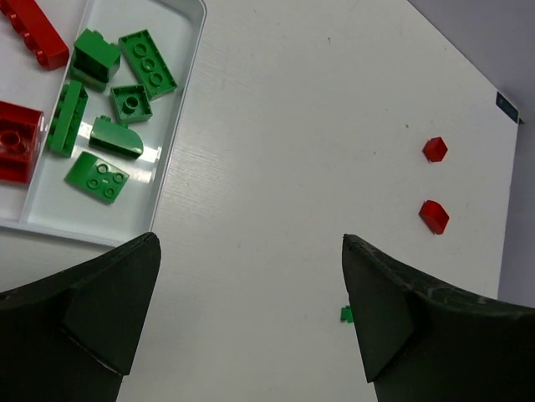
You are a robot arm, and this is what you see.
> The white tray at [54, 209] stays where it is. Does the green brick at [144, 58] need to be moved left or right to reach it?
left
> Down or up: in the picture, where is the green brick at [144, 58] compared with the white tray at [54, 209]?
up
